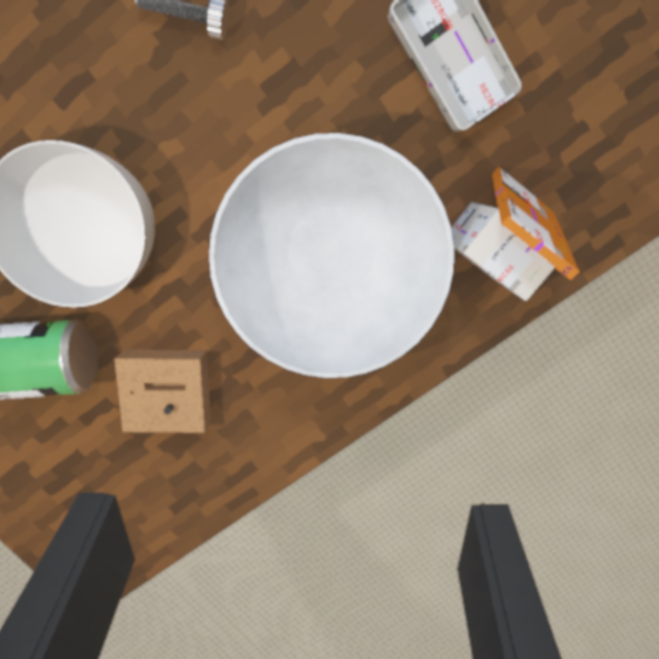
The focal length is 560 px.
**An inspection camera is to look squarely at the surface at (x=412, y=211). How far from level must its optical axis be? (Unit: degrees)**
34°.

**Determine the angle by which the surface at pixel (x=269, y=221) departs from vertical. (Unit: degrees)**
49°.

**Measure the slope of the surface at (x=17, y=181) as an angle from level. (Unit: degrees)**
79°.

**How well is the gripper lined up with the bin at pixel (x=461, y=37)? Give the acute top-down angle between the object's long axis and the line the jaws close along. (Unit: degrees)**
55°.

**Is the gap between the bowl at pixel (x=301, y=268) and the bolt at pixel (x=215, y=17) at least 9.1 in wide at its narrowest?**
Nope.

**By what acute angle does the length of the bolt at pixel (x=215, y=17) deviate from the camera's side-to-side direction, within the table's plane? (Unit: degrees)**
12°.

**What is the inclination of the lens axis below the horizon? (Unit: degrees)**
74°.

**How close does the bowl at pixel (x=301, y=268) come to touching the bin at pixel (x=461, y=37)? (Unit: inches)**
2.5 in.

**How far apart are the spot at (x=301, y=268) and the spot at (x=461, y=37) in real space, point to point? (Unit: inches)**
9.1 in.

